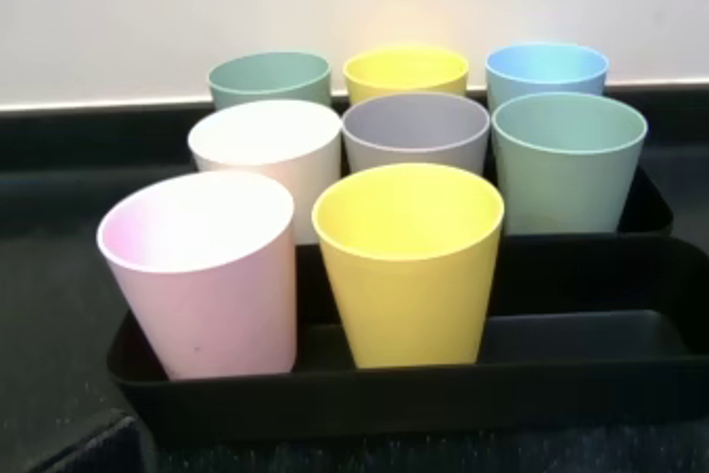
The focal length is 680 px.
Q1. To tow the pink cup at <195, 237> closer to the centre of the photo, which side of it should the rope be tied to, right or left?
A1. Right.

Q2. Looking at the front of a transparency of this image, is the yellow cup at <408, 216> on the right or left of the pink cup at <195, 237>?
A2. Right.

